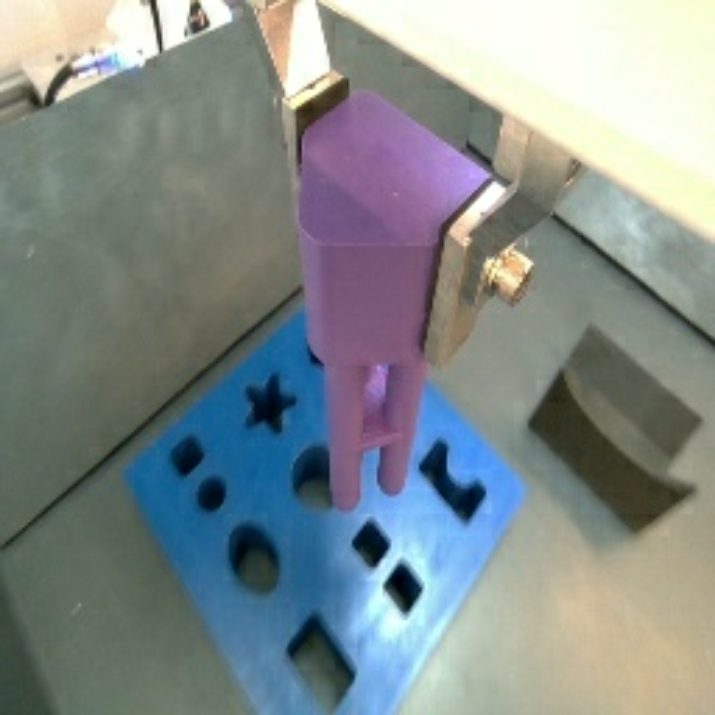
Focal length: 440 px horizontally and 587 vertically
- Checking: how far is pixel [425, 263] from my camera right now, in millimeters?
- 131 millimeters
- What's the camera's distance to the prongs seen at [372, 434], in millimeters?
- 210 millimeters
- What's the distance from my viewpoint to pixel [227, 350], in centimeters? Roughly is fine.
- 46 centimeters
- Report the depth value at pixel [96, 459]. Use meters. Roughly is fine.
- 0.39 meters
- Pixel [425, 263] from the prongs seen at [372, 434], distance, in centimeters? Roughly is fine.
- 9 centimeters
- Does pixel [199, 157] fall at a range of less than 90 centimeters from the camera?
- yep
